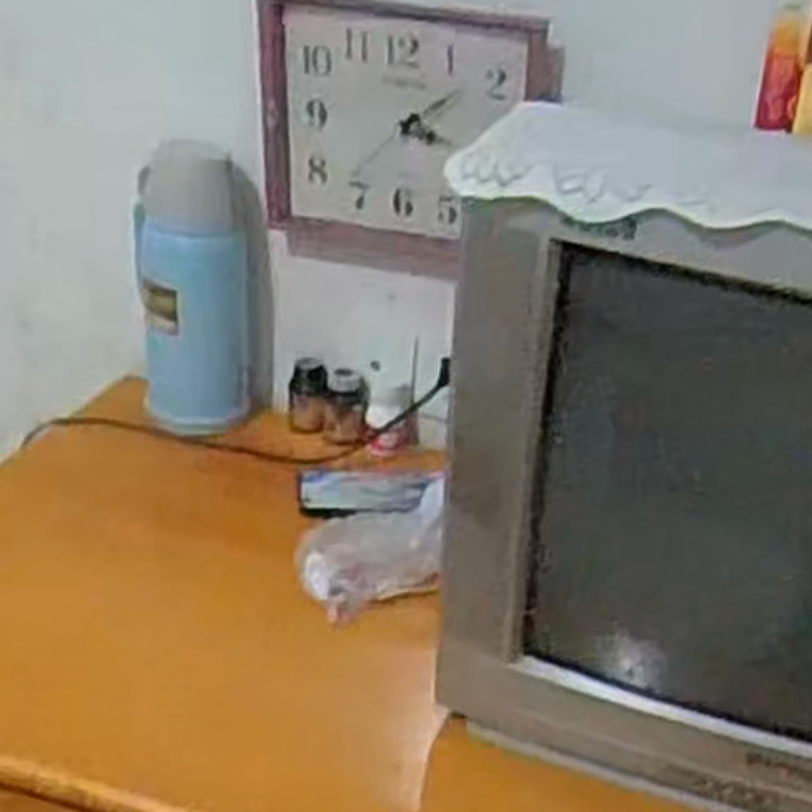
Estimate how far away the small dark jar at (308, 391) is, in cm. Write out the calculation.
Edges: (308, 357), (308, 433)
Real span ≈ 8.2 cm
Apparent span = 433 − 357 = 76 px
Focal length ≈ 1280 px
Depth = focal length × real span ÷ apparent span = 1280 × 8.2 ÷ 76 = 138.1 cm
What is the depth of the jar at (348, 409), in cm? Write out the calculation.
Edges: (350, 368), (344, 443)
Real span ≈ 8.1 cm
Apparent span = √((350 − 344)² + (443 − 368)²) = 75 px
Depth = focal length × real span ÷ apparent span = 1280 × 8.1 ÷ 75 = 138.2 cm
